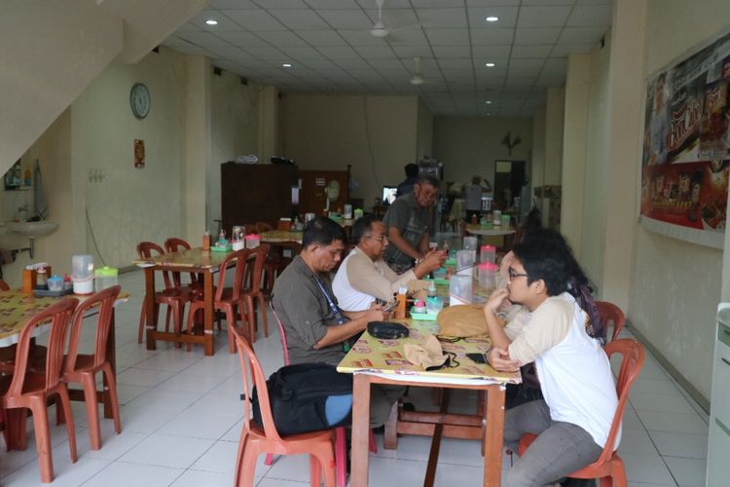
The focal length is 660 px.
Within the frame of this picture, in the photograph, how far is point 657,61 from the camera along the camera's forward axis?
5.70m

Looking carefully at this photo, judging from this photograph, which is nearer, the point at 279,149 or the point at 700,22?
the point at 700,22

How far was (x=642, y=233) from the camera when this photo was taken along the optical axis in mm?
6023

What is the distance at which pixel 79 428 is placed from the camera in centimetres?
374

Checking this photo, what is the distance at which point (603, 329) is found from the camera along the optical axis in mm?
2779

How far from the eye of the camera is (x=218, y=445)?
353 cm

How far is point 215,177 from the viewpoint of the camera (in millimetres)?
11328

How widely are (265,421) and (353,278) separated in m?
1.24

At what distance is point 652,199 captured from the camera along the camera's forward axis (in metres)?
5.57

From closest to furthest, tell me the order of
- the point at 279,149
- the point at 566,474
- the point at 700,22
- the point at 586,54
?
the point at 566,474
the point at 700,22
the point at 586,54
the point at 279,149

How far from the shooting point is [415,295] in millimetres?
3666

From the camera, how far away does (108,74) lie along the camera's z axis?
333 inches

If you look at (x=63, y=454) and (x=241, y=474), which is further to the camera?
(x=63, y=454)

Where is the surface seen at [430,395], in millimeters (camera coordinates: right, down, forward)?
(428, 992, 4309)

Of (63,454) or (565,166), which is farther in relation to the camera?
(565,166)

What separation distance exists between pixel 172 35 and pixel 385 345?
755 cm

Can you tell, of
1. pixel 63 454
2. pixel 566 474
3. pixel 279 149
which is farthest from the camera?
pixel 279 149

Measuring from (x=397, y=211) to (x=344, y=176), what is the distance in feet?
26.3

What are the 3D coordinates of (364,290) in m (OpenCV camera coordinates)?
(0.00, 0.26, 3.65)

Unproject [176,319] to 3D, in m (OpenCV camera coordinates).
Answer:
(-1.60, 0.65, 5.62)

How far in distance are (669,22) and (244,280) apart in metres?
4.21

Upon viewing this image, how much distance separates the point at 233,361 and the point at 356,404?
2.85 m

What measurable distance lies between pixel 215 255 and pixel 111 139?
3.82 metres
